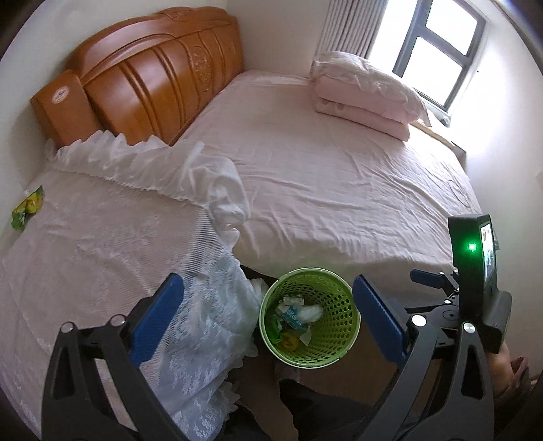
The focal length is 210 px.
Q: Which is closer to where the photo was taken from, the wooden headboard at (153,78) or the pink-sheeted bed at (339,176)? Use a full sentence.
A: Of the wooden headboard at (153,78) and the pink-sheeted bed at (339,176), the camera is closer to the wooden headboard.
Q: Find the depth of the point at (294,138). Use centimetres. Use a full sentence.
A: Measured from the camera, the point at (294,138) is 88.5 centimetres away.
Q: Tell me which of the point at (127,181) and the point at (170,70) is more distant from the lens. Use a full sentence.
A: Looking at the point at (127,181) and the point at (170,70), the one further back is the point at (170,70).
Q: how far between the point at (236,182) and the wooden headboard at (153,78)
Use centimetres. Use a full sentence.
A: The estimated distance from the wooden headboard at (153,78) to the point at (236,182) is 61.9 centimetres.
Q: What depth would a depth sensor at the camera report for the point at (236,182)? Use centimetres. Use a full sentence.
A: In this image, the depth of the point at (236,182) is roughly 29.4 centimetres.
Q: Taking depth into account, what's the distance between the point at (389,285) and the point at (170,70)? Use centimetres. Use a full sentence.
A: The vector from the point at (389,285) to the point at (170,70) has a length of 115.7 centimetres.
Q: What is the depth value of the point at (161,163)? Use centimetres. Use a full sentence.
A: The z-distance from the camera to the point at (161,163) is 26.6 centimetres.
